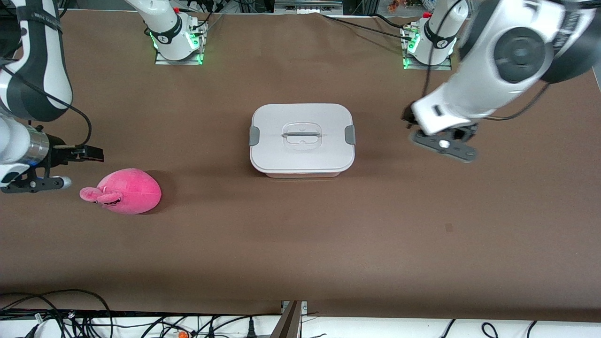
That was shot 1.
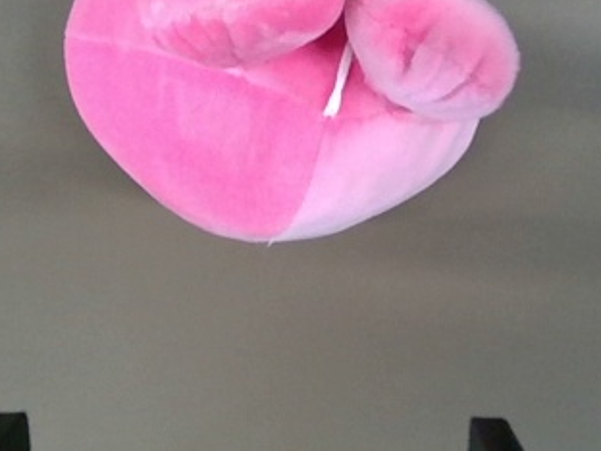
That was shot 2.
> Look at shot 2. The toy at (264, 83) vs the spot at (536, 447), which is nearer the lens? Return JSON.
{"result": "toy at (264, 83)"}
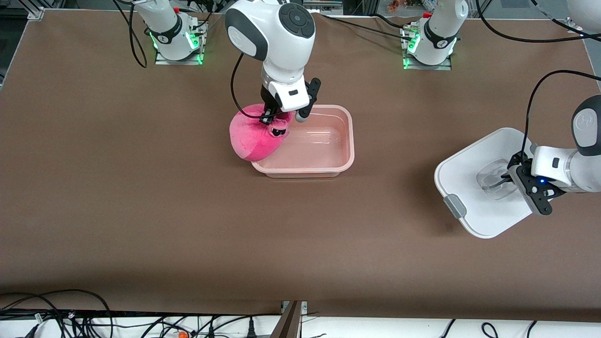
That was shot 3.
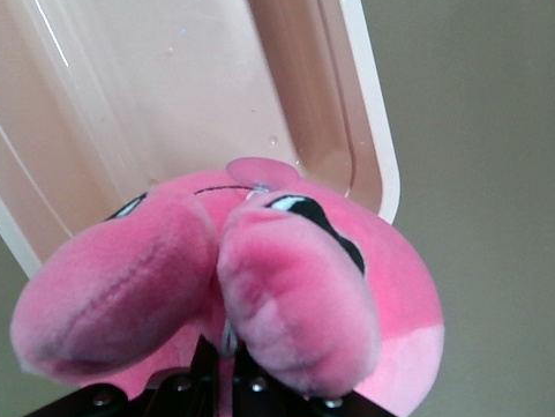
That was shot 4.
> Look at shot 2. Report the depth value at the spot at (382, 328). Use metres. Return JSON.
{"result_m": 0.468}
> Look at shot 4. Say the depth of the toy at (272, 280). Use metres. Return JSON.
{"result_m": 0.106}
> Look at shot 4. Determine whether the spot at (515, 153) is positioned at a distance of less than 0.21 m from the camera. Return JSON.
{"result": false}
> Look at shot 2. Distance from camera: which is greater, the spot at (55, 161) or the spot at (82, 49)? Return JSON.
{"result": "spot at (55, 161)"}
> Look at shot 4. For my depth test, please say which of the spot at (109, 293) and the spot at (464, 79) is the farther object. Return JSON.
{"result": "spot at (464, 79)"}
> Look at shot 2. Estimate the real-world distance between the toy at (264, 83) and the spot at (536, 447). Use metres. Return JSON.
{"result_m": 0.368}
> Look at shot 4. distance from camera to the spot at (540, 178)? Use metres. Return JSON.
{"result_m": 0.466}
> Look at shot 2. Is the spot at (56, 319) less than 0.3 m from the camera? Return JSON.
{"result": false}
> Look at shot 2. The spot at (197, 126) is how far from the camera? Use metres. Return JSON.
{"result_m": 0.265}
